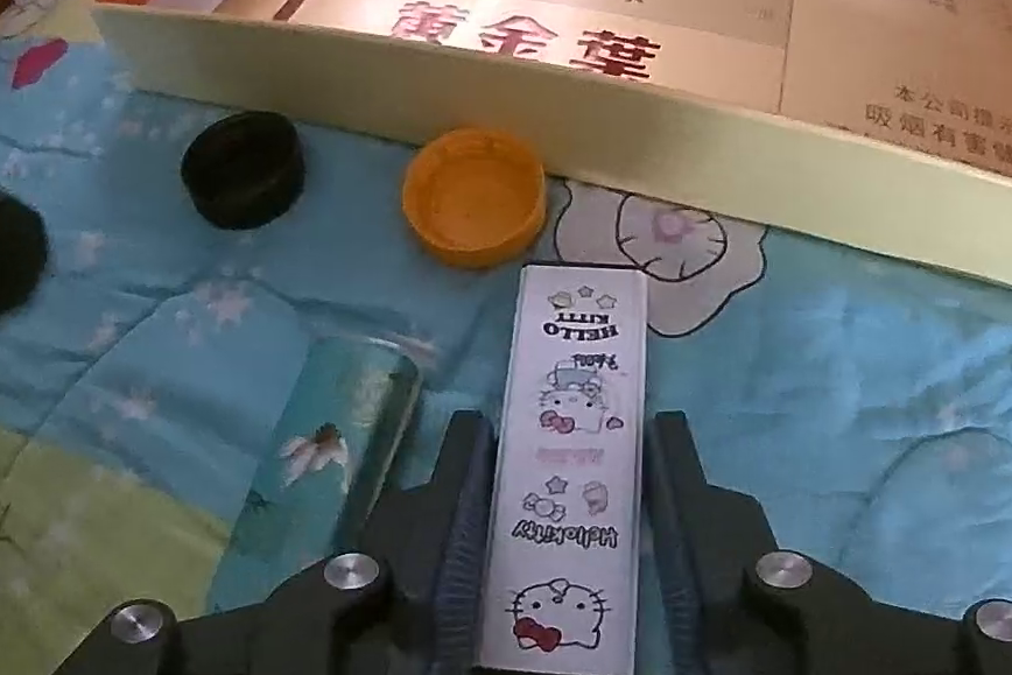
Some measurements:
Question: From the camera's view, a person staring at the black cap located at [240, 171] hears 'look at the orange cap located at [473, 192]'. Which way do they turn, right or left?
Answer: Right

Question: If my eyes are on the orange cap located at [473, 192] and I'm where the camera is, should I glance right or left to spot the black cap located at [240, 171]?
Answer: Left

